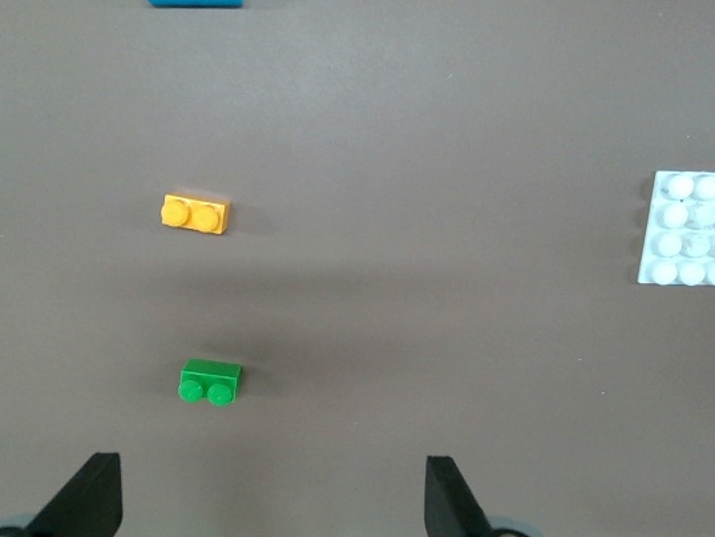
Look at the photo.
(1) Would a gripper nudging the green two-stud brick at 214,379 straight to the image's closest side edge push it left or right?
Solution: left
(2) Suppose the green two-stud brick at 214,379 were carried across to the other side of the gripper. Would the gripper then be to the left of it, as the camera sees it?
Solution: yes
